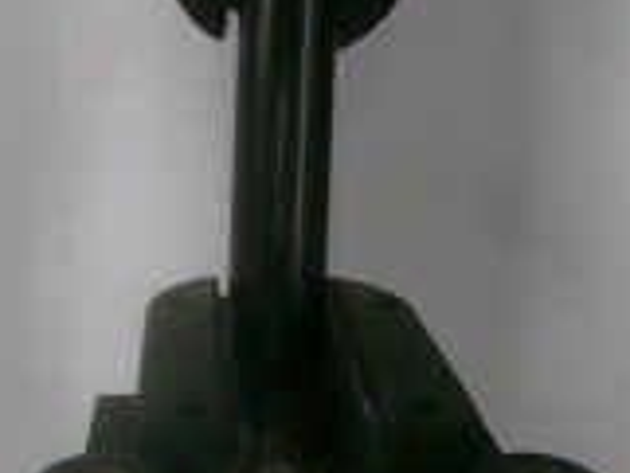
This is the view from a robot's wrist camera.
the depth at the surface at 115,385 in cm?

Estimated at 15.6 centimetres.

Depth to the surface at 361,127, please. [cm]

17.6 centimetres from the camera.

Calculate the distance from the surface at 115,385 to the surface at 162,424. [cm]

It comes to 8.6 centimetres.

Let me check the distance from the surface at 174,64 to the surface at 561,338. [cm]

Straight line: 9.6 centimetres.

